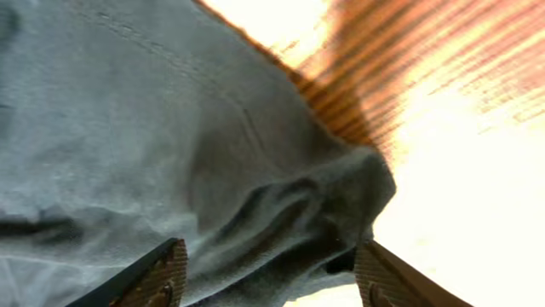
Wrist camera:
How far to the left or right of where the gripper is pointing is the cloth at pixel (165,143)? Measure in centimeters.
Left 3.9 cm
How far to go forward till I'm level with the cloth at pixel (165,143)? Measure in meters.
0.022 m
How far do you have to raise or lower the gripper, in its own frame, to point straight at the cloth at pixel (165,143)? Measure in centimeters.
Up 3.2 cm
